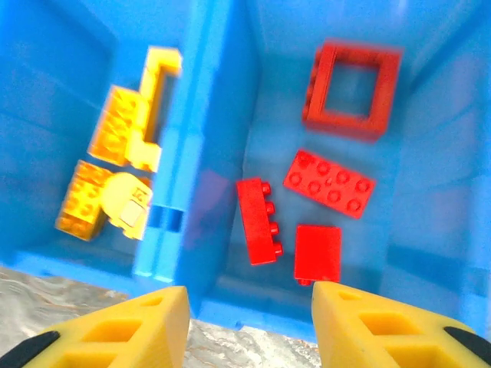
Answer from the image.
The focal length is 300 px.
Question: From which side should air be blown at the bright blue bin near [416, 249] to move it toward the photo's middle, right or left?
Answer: Right

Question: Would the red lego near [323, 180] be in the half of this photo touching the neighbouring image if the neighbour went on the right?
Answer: Yes

